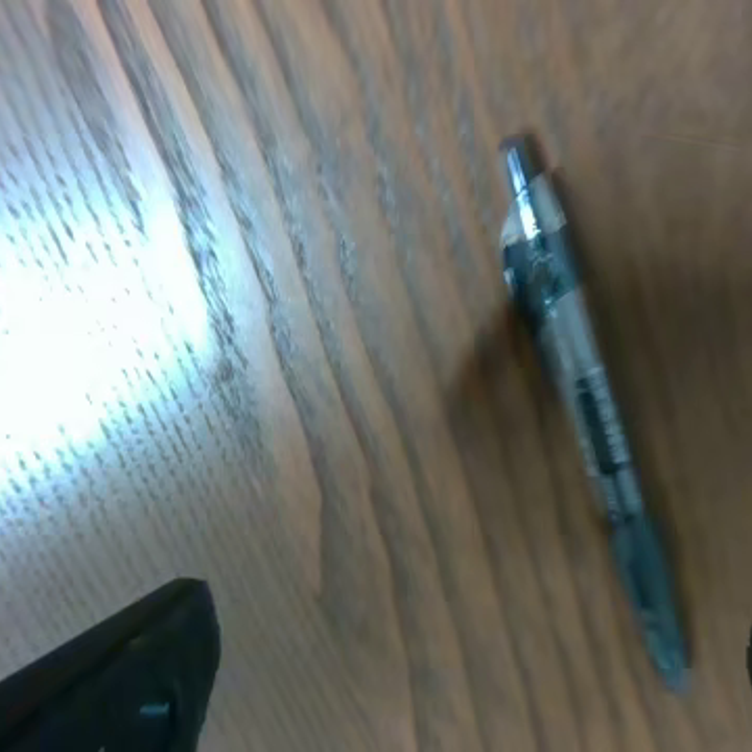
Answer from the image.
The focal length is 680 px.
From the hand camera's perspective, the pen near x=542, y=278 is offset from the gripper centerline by 1.0 in up.
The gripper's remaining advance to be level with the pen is 3.0 in.
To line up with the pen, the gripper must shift right.
